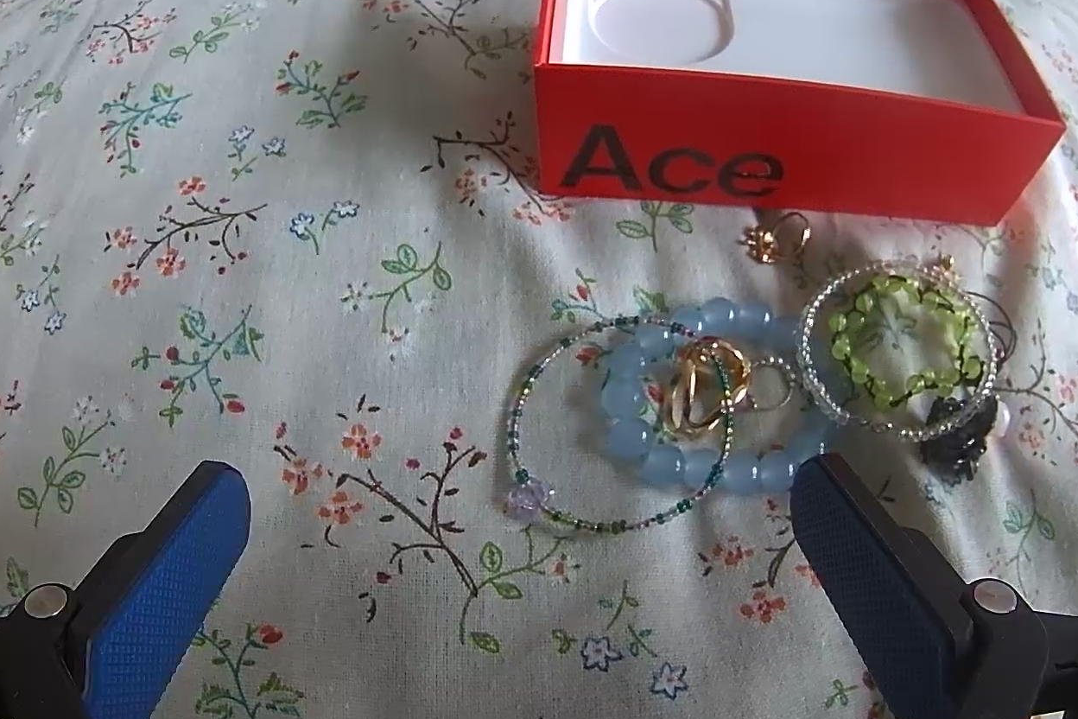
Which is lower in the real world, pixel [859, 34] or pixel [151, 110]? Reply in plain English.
The one that's lower is pixel [151, 110].

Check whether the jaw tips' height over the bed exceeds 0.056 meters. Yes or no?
No

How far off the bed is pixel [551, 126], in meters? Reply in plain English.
Measured up from the bed, pixel [551, 126] is at 0.026 meters.

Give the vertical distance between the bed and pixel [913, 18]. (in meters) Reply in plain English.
Measured up from the bed, pixel [913, 18] is at 0.042 meters.

